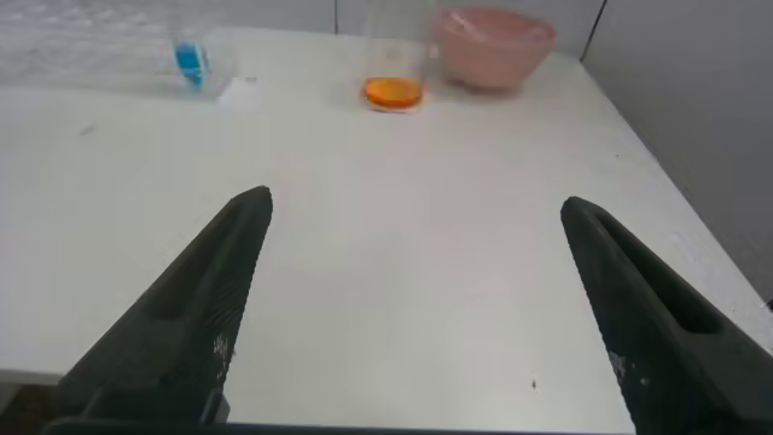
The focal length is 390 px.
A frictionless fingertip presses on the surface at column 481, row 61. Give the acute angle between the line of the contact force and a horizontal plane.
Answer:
17 degrees
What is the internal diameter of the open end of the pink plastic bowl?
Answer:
14.0 cm
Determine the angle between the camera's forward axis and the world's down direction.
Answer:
47 degrees
